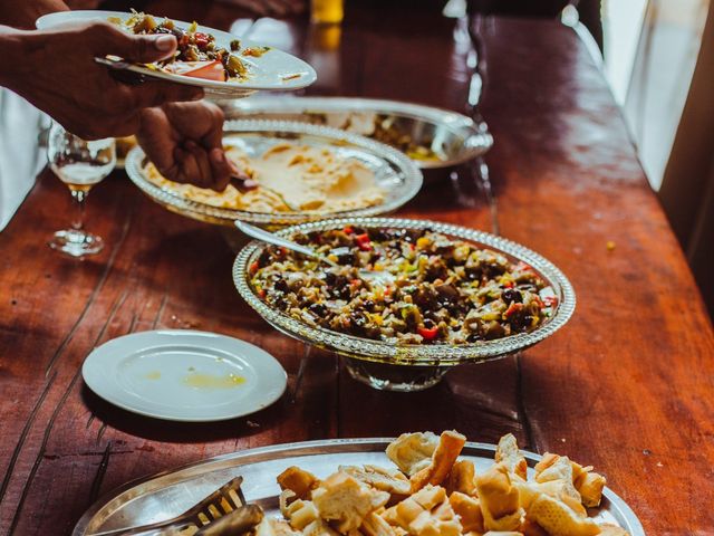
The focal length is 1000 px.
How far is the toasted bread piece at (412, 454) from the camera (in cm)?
111.0
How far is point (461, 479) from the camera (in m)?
1.052
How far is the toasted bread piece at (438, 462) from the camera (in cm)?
105.2
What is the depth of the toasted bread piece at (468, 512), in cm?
98.5
